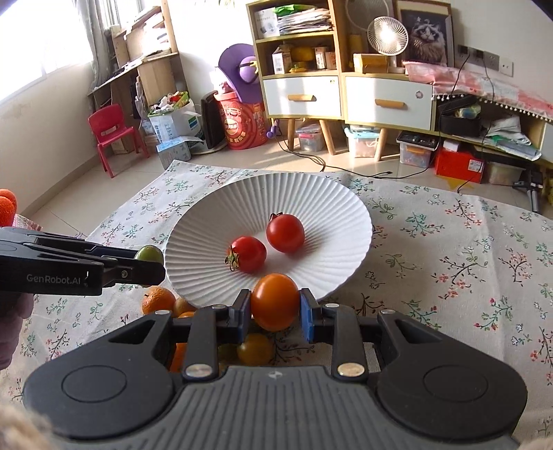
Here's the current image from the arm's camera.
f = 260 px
Q: what is distance of the spot at [259, 146] to the camera
Give it in inches. Roughly is fine. Tell me briefly.
A: 55 inches from the camera.
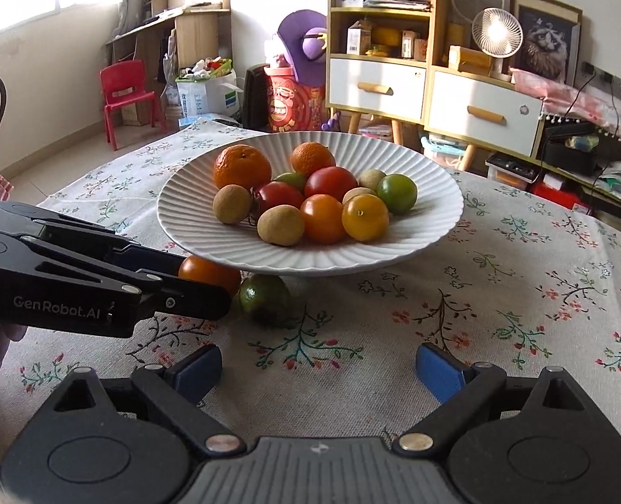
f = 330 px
Q: what is distance of the spot at [44, 352] to the camera
Give it in inches. Roughly is fine. Tell me briefly.
A: 6 inches from the camera.
